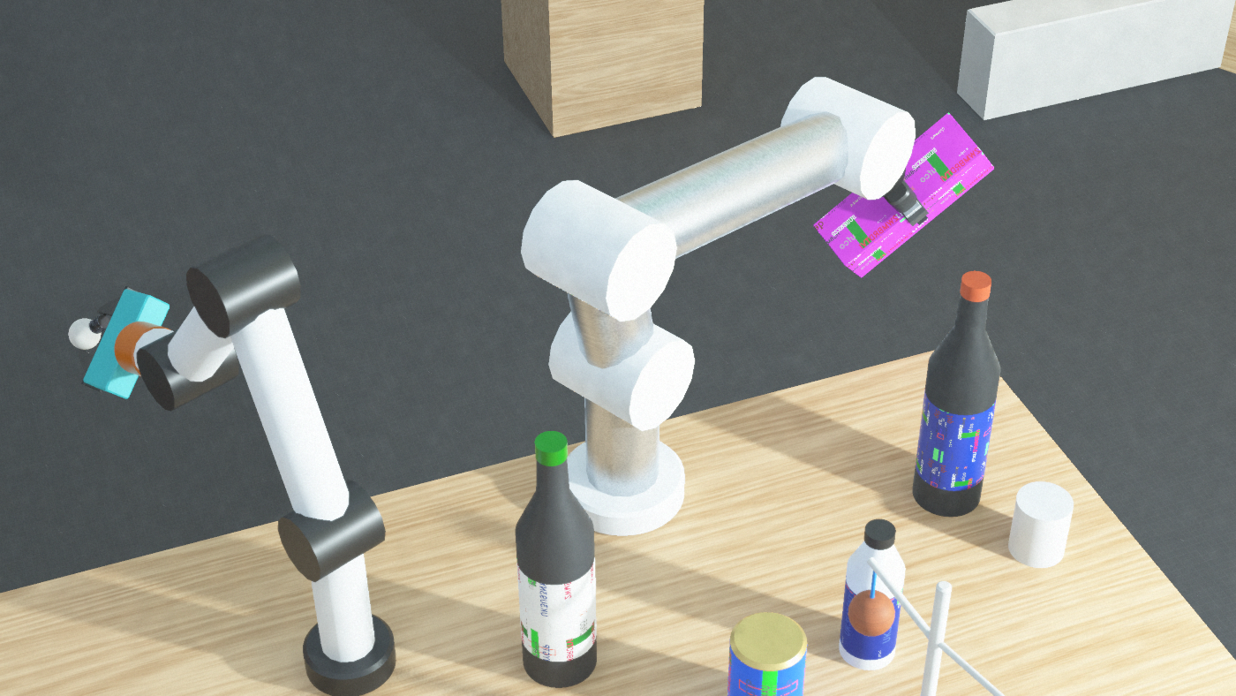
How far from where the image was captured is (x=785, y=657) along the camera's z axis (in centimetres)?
179.2

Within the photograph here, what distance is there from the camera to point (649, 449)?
2.043 meters

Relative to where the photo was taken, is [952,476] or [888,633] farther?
[952,476]

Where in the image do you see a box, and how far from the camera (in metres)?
[932, 184], 2.296 metres

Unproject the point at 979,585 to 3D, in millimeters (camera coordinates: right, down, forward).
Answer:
(385, 252, 2012)

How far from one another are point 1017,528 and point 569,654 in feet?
1.665

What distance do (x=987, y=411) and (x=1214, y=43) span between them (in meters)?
2.448

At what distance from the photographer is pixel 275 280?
5.542 feet

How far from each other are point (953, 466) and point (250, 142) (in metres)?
2.336

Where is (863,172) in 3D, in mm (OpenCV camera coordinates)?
(269, -192, 2070)

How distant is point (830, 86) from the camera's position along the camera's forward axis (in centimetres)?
211.4

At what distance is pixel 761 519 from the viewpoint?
2090 mm

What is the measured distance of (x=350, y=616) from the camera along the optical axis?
1851 mm

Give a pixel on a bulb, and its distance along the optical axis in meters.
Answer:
(87, 331), 2.091 meters

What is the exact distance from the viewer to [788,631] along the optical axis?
1817mm

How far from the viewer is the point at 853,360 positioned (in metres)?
3.434

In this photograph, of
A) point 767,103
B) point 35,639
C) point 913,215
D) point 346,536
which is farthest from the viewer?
point 767,103

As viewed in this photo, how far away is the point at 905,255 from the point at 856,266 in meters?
1.358

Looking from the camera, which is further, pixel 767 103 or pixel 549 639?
pixel 767 103
